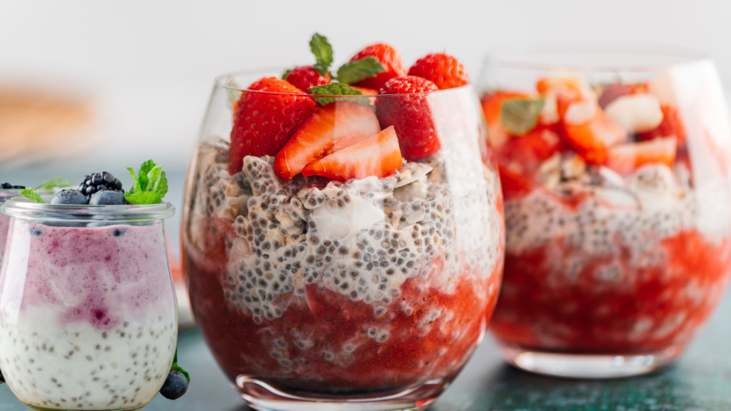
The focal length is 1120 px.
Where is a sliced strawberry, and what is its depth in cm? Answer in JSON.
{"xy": [325, 135], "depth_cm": 35.6}
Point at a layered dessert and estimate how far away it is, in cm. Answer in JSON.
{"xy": [346, 237], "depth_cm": 35.2}
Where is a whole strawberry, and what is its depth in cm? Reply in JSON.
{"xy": [266, 119], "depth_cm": 36.1}
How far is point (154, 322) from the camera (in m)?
0.354
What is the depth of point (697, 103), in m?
0.443
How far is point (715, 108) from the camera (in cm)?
45.0
